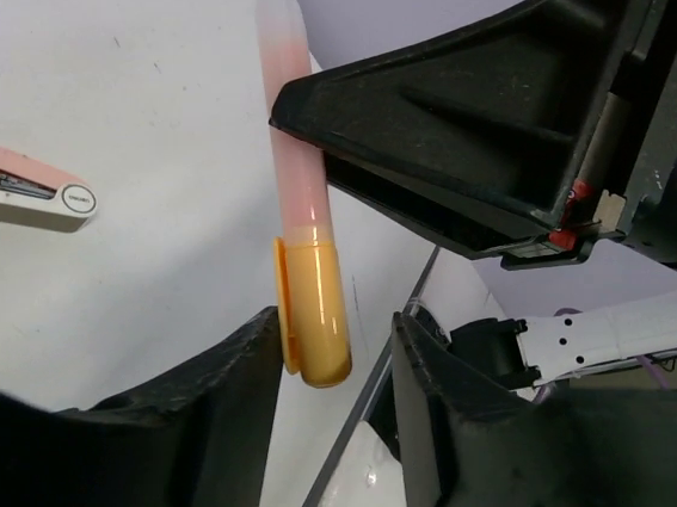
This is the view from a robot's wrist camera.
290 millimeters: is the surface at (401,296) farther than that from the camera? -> Yes.
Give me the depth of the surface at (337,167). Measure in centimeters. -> Looks like 15.8 centimeters.
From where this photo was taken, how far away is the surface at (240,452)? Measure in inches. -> It's about 3.5 inches away.
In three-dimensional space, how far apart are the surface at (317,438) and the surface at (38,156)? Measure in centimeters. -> My estimate is 31.4 centimeters.
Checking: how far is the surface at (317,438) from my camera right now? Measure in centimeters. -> The camera is 42.1 centimeters from the surface at (317,438).
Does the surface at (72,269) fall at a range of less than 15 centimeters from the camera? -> No.
